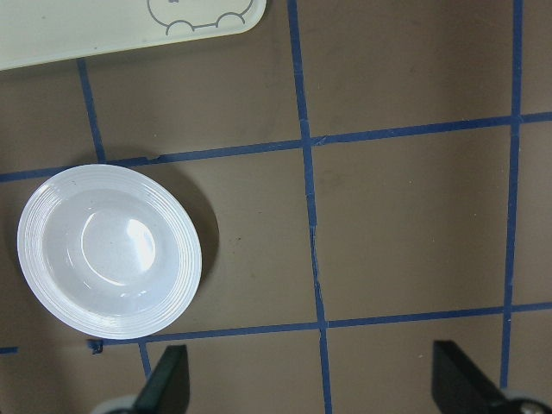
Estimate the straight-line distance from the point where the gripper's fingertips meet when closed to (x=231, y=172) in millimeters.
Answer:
340

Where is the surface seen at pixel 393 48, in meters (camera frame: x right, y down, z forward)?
(0.126, -0.173, 0.437)

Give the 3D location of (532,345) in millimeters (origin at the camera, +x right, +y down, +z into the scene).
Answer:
(333, 181, 522)

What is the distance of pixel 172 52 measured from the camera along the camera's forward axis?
44.7cm

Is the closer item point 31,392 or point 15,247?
point 15,247

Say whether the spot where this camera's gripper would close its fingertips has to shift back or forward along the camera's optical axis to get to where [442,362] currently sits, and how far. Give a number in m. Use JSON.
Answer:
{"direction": "back", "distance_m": 0.024}

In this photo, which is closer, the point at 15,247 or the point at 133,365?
the point at 15,247

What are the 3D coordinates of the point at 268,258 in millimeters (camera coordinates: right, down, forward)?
(-12, 65, 505)

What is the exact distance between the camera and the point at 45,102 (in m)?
0.466

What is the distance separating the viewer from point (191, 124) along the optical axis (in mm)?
467

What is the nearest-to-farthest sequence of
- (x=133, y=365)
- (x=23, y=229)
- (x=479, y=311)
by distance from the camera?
(x=23, y=229) < (x=479, y=311) < (x=133, y=365)

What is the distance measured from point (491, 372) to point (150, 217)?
1.599ft

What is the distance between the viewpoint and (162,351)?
21.48 inches

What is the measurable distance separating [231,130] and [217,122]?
0.061ft

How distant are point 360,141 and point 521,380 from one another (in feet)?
1.293

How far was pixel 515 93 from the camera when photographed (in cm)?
44.4

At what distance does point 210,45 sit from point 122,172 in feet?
0.564

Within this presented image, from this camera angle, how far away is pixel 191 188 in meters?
0.486

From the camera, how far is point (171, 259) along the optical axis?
490 millimetres

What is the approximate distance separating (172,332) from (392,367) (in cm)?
29.7

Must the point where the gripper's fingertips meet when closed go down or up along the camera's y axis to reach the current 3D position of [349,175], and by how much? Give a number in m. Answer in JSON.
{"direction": "up", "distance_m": 0.095}

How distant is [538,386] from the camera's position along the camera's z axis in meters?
0.538

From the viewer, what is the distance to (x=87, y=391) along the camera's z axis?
567mm

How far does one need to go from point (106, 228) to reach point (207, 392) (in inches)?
10.43

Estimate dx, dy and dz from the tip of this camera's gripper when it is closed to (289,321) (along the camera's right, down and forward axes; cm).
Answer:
(0.3, 9.2, 36.6)

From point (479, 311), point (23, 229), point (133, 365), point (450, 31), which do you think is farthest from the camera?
point (133, 365)
